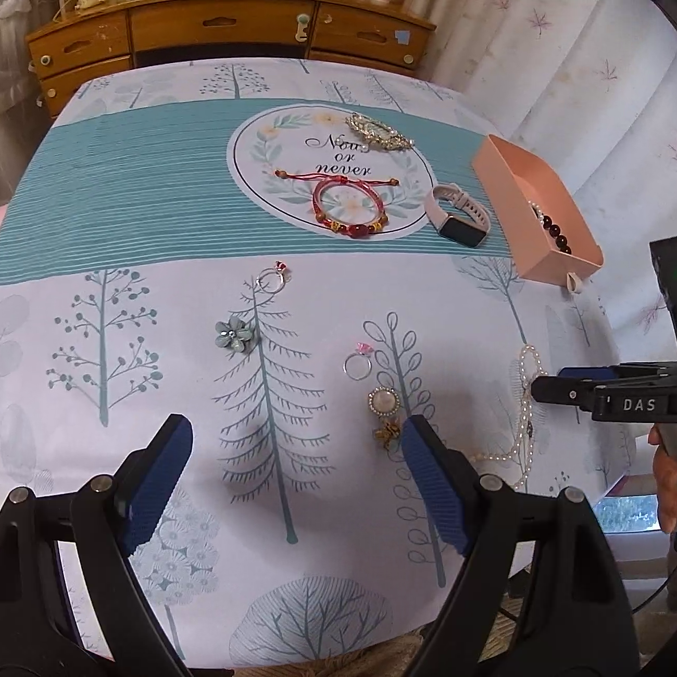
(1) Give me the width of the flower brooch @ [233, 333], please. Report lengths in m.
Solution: 0.023
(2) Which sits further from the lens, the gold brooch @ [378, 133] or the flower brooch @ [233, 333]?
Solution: gold brooch
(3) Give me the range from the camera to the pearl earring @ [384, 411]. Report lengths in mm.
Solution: 184
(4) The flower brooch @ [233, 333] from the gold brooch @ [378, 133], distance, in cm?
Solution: 27.3
